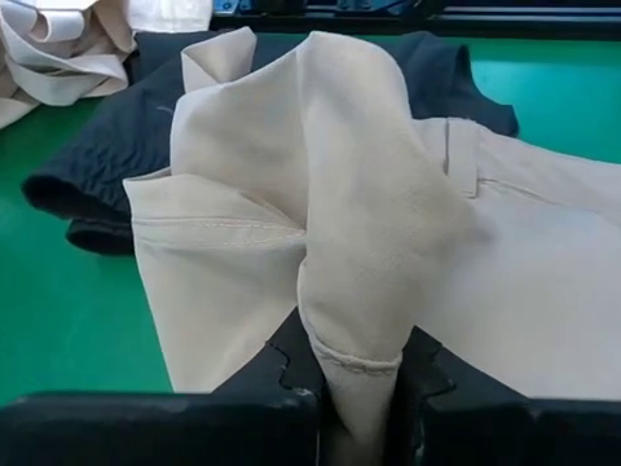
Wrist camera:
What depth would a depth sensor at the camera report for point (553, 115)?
Approximately 329 mm.
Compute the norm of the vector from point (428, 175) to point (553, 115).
Approximately 314 mm.
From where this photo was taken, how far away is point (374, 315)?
Approximately 72 mm.
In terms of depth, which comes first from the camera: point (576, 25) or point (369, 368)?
Point (369, 368).
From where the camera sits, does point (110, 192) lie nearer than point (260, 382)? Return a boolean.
False
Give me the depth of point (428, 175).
Approximately 75 mm.
